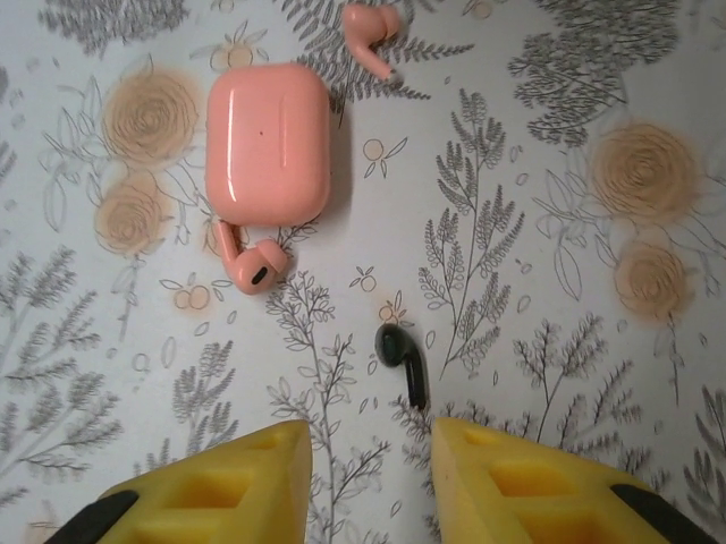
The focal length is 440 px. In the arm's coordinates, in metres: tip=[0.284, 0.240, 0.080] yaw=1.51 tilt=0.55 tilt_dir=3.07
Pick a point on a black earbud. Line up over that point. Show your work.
Black earbud: at (397, 348)
Where the gripper would land: (368, 391)
Error right in the image ~ 0.010 m
Error up in the image ~ 0.016 m
Image right, in the arm's axes = (cos(yaw), sin(yaw)) = (cos(1.51), sin(1.51)) = (0.061, 0.998)
Image up, in the arm's axes = (-sin(yaw), cos(yaw)) = (-0.998, 0.061)
Move = error right * image right + error up * image up = 0.010 * (0.061, 0.998) + 0.016 * (-0.998, 0.061) = (-0.015, 0.011) m
Goal = tip + move = (0.284, 0.240) + (-0.015, 0.011) = (0.269, 0.251) m
Length of the move = sqrt((-0.015)**2 + 0.011**2) = 0.019 m
Lined up already (within 0.02 m)? 0.019 < 0.02, so yes
